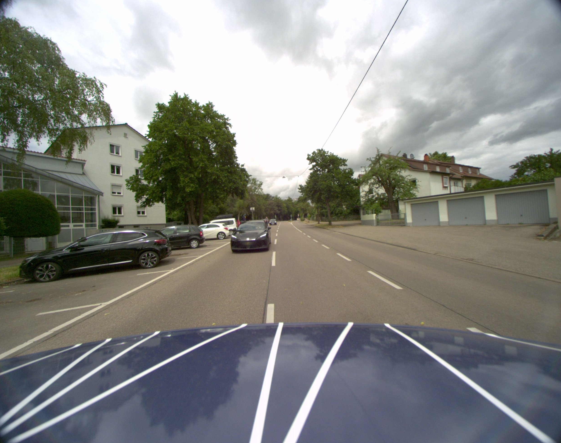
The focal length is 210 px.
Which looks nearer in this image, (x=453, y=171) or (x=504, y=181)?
(x=504, y=181)

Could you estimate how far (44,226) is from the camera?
494 inches

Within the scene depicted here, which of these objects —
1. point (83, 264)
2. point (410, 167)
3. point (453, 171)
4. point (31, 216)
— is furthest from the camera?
point (453, 171)

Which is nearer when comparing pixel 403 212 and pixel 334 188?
pixel 334 188

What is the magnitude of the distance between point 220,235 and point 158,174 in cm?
1152

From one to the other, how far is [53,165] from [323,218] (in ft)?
153

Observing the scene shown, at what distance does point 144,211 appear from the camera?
31.3m

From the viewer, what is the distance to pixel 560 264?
5724 mm

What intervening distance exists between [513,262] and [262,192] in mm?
64962

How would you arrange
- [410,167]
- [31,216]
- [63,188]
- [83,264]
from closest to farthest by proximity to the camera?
1. [83,264]
2. [31,216]
3. [63,188]
4. [410,167]

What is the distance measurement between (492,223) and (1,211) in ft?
100

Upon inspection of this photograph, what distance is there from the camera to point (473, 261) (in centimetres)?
677

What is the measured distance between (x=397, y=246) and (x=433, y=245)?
1.52 meters

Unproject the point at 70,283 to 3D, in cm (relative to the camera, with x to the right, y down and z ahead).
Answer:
(-663, 195, 656)

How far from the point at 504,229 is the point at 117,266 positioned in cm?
1980

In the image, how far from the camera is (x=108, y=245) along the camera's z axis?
22.3 ft

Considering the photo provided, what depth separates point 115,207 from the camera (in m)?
26.4

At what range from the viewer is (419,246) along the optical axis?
10.1m

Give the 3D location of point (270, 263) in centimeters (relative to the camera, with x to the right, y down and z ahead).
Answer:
(-36, 156, 769)

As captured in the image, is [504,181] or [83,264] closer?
[83,264]

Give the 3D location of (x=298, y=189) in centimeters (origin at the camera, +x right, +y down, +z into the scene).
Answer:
(252, -446, 2857)

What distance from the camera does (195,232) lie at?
12414 millimetres

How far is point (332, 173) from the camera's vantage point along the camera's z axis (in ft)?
88.1
